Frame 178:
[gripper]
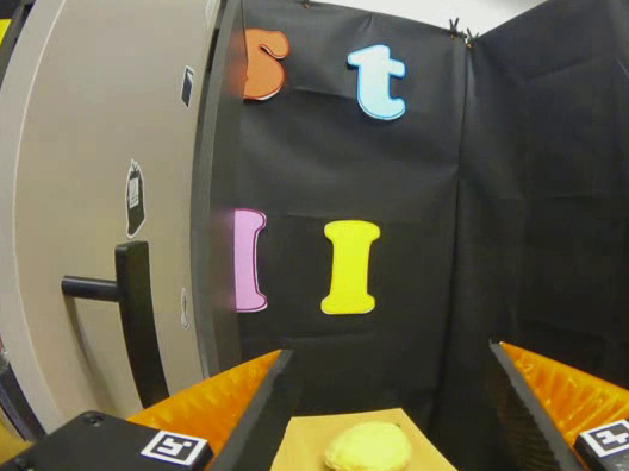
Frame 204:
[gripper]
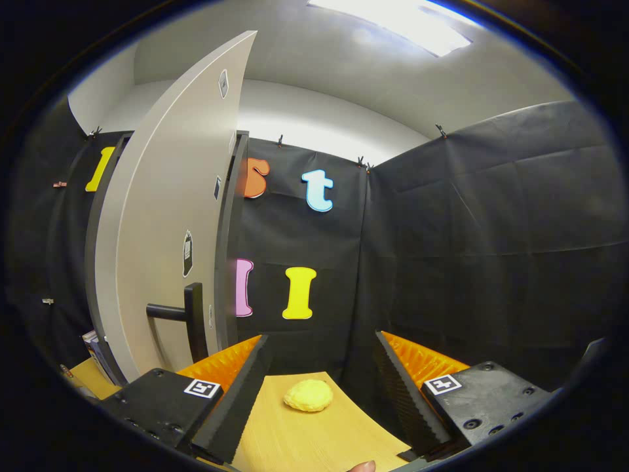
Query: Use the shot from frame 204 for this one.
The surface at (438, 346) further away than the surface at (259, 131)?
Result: No.
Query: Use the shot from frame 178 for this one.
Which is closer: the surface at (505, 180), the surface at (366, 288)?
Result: The surface at (505, 180).
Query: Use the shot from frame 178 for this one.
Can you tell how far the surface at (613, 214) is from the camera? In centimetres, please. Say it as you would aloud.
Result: Fifty-four centimetres.
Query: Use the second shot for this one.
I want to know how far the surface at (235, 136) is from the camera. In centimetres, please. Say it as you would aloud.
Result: Forty centimetres.
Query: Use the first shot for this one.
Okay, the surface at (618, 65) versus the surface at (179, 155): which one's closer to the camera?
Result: The surface at (179, 155).
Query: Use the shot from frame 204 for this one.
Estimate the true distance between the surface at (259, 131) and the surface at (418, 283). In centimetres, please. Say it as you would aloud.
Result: One hundred twenty-six centimetres.
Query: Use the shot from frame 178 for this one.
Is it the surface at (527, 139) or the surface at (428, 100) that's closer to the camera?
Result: The surface at (527, 139).
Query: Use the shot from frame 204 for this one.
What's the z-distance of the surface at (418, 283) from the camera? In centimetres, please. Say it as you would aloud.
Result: Seventy-one centimetres.
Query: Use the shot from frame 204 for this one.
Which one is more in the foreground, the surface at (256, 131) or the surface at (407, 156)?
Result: The surface at (407, 156).
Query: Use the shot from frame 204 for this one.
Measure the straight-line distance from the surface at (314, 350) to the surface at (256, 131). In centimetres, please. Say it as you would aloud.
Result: One hundred forty-nine centimetres.
